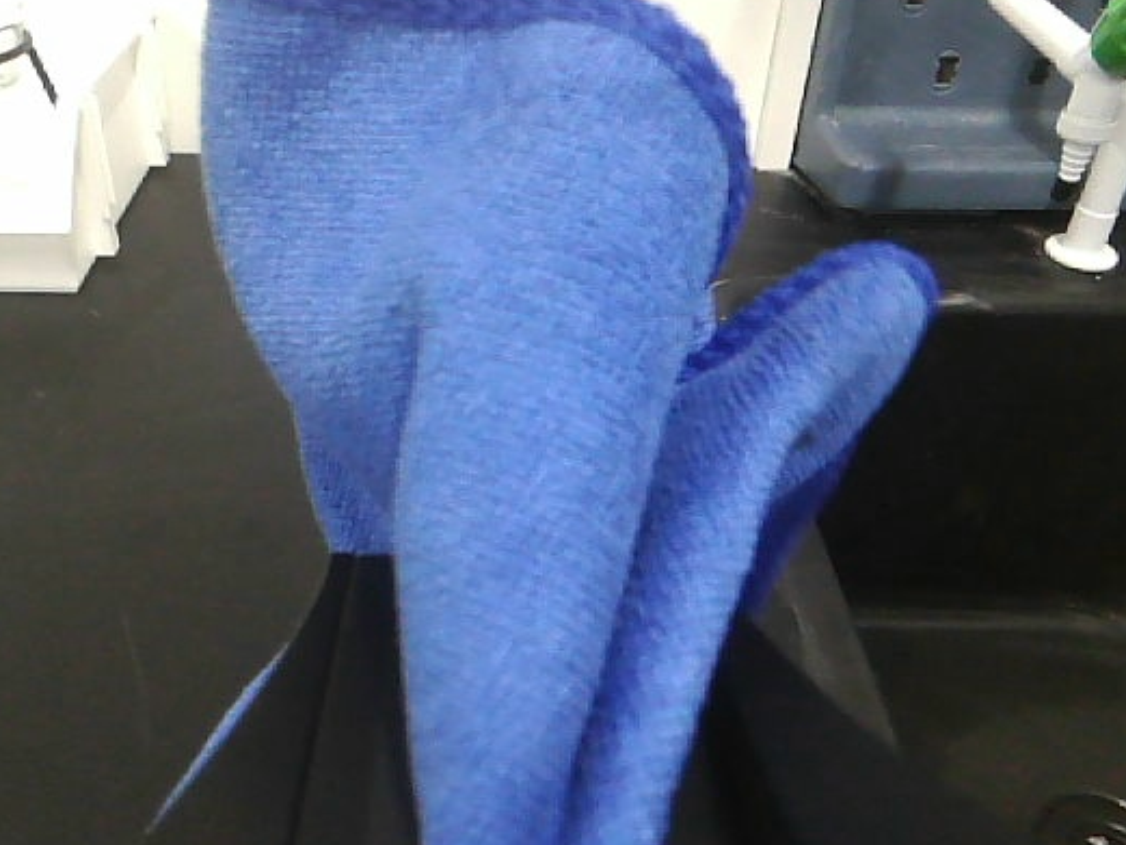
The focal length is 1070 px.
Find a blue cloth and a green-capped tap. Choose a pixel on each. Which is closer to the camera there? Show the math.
Blue cloth: at (534, 450), depth ≈ 8.7 cm
Green-capped tap: at (1118, 81), depth ≈ 47.4 cm
Depths: 8.7 < 47.4
Closer: blue cloth
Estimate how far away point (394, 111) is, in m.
0.102
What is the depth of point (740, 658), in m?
0.092
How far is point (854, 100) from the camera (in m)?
0.762
